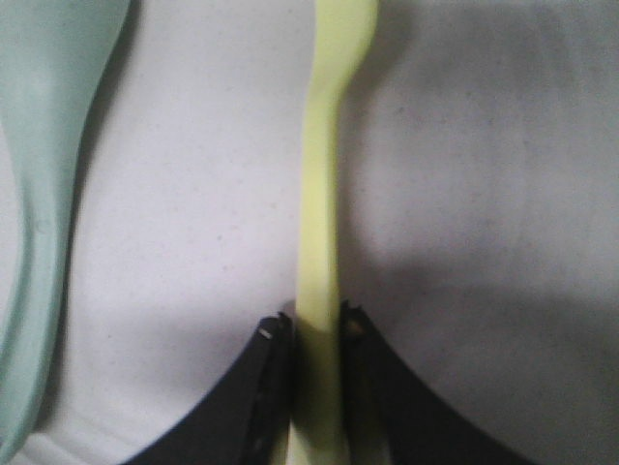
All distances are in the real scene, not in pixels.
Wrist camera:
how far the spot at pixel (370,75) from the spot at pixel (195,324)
The spot at pixel (370,75) and the spot at pixel (195,324) sit about 3in from each other.

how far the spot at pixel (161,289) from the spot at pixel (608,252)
The spot at pixel (161,289) and the spot at pixel (608,252) sit about 4in from each other.

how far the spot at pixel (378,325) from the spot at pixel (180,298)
The spot at pixel (378,325) and the spot at pixel (180,298) sit about 2in from each other.

